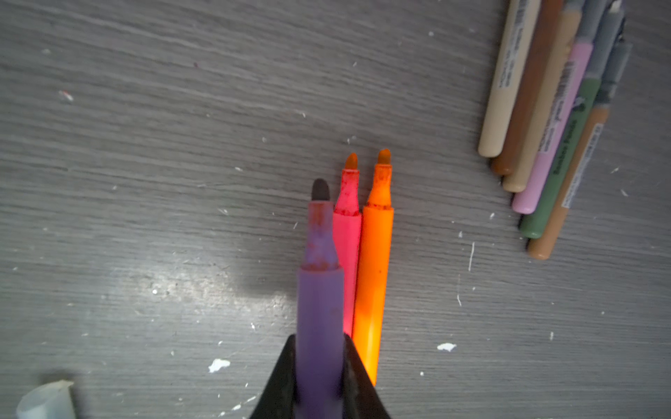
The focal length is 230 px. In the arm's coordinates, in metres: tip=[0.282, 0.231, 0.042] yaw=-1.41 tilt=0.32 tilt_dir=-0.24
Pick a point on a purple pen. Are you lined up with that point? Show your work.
Purple pen: at (313, 387)
Spot straight below the gripper: (325, 345)
Gap right in the image ≈ -0.007 m
Gap up in the image ≈ 0.006 m, ignoring height (the point only appears below the landing spot because of the viewpoint)
Image right, in the arm's axes = (cos(yaw), sin(yaw)) = (cos(-1.41), sin(-1.41)) = (0.160, -0.987)
Image up, in the arm's axes = (-sin(yaw), cos(yaw)) = (0.987, 0.160)
Move = gap right × image right + gap up × image up = -0.007 × (0.160, -0.987) + 0.006 × (0.987, 0.160) = (0.005, 0.008) m
New position = tip + move = (0.282, 0.231) + (0.005, 0.008) = (0.287, 0.239) m
Distance to move = √(0.005² + 0.008²) = 0.009 m
Lined up (within 0.02 m)? 0.009 < 0.02, so yes
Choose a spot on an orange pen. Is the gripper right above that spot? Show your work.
Orange pen: at (378, 211)
Spot straight below the gripper: (325, 345)
Gap right in the image ≈ 0.026 m
Gap up in the image ≈ 0.048 m
Image right, in the arm's axes = (cos(yaw), sin(yaw)) = (cos(-1.41), sin(-1.41)) = (0.160, -0.987)
Image up, in the arm's axes = (-sin(yaw), cos(yaw)) = (0.987, 0.160)
Move = gap right × image right + gap up × image up = 0.026 × (0.160, -0.987) + 0.048 × (0.987, 0.160) = (0.052, -0.018) m
New position = tip + move = (0.282, 0.231) + (0.052, -0.018) = (0.334, 0.213) m
Distance to move = √(0.052² + (-0.018)²) = 0.055 m
Lined up (within 0.02 m)? 0.055 ≥ 0.02, so no
